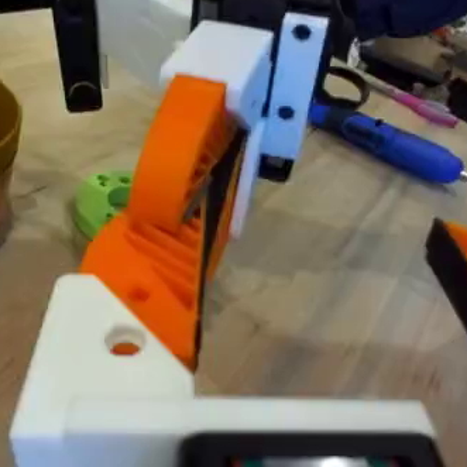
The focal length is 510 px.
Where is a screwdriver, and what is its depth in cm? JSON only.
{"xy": [394, 144], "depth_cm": 64.4}
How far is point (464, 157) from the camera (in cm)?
76.6
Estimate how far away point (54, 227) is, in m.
0.40
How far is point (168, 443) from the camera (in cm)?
8.1
